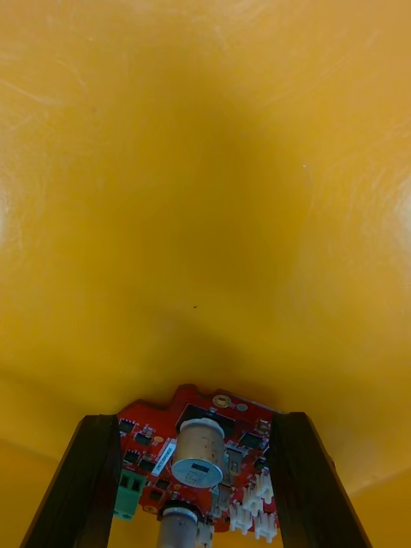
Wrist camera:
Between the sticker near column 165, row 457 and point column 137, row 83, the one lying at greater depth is the sticker near column 165, row 457.
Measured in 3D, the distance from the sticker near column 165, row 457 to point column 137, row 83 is 12.7 centimeters.
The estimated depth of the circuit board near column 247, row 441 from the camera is 11.8 centimeters.
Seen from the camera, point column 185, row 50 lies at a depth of 6.4 centimeters.
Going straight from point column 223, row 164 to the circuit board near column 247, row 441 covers 9.6 centimeters.
